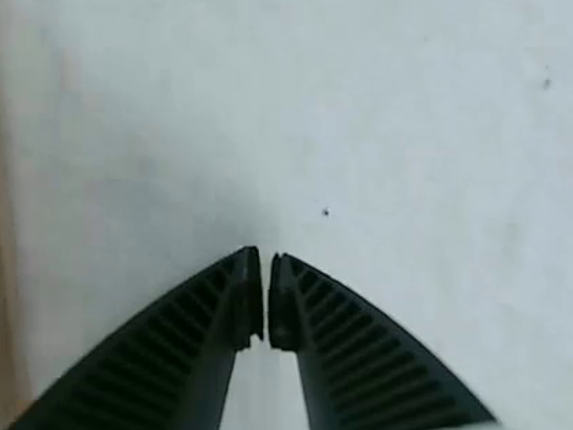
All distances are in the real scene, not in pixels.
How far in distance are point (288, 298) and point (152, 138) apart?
0.132ft

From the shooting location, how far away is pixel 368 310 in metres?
0.106

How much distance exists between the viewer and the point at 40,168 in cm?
12.0

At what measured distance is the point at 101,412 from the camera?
87 millimetres

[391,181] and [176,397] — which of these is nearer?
[176,397]

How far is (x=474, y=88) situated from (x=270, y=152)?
0.137ft

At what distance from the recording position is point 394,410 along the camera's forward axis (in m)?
0.087

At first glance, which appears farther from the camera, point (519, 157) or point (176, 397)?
point (519, 157)

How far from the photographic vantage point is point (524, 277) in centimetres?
13.0

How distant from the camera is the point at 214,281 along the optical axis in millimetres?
116

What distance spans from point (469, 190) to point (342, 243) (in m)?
0.028

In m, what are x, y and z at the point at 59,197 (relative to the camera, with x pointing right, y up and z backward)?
(-0.044, 0.003, -0.122)

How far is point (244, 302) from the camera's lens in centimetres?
11.3

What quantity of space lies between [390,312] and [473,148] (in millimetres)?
38

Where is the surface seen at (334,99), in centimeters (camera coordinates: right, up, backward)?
(0.9, 2.2, -11.9)

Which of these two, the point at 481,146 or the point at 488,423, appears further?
the point at 481,146

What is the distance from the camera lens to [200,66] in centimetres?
11.6

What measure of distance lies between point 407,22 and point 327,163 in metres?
0.031

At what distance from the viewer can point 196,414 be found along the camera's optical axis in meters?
0.093

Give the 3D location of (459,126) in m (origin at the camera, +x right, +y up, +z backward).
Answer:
(0.034, 0.018, -0.121)

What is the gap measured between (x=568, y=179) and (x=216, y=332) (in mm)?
77
